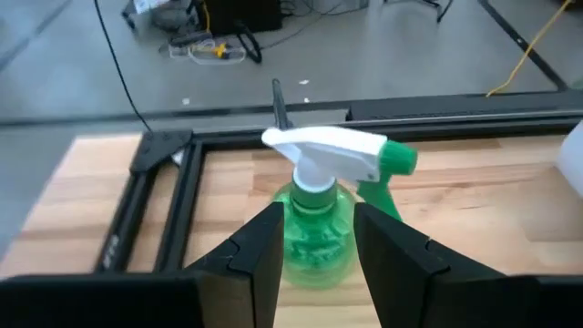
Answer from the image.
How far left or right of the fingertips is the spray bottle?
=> 1.9 centimeters right
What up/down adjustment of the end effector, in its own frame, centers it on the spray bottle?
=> 0.9 centimeters up
